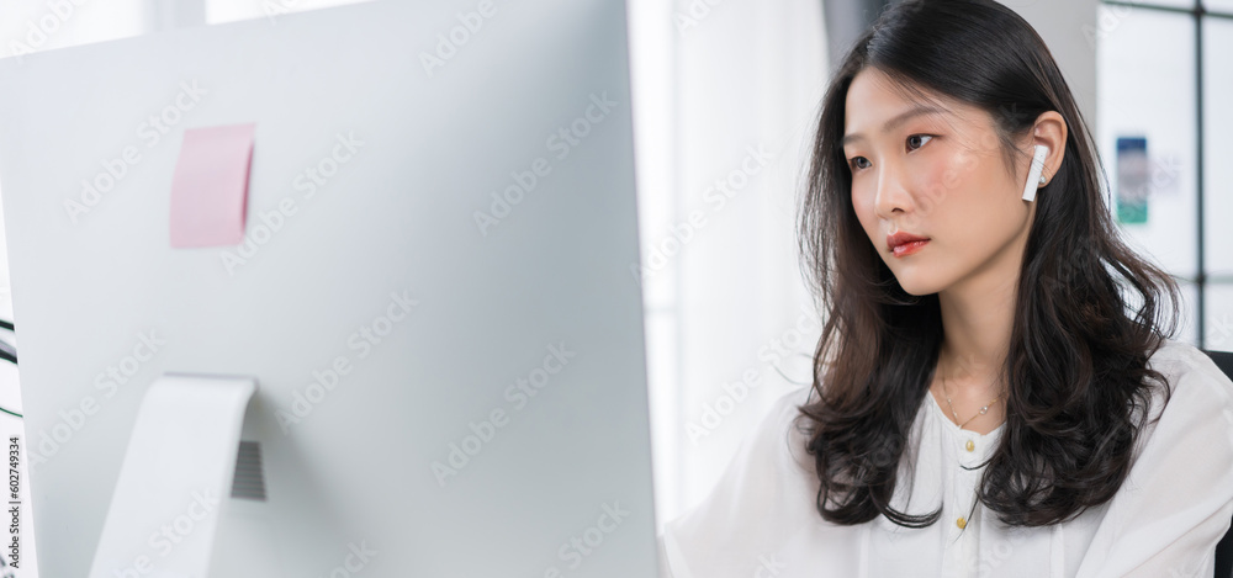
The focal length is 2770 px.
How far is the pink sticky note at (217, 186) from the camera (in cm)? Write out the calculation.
Edge pixels: (217, 126), (203, 248)
Real span ≈ 8.6 cm
Apparent span = √((217 - 203)² + (248 - 126)²) = 123 px
Depth = focal length × real span / apparent span = 2770 × 8.6 / 123 = 193.7 cm
